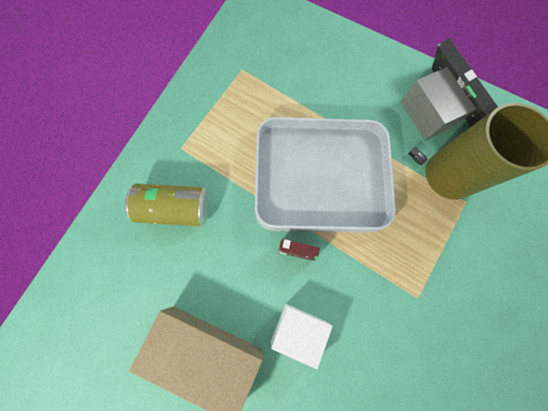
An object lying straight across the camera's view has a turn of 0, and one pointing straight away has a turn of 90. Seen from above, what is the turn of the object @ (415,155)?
46°
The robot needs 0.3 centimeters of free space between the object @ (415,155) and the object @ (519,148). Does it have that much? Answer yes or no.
yes
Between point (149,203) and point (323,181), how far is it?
30.1 centimeters
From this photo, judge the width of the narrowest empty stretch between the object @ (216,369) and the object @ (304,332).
1.7 centimeters
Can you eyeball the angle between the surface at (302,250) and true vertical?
90°
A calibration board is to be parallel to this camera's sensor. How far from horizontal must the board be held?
13°
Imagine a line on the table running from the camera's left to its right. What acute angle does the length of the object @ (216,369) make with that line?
24°
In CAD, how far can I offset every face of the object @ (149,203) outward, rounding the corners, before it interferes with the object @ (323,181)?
8.1 centimeters
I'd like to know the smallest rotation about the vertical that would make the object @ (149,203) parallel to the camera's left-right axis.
3°
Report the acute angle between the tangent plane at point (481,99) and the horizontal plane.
27°
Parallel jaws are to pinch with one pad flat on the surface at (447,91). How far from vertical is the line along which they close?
0°
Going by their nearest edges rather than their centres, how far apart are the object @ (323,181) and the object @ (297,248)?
2.0 centimeters
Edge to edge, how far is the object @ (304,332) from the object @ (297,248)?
8.0 centimeters
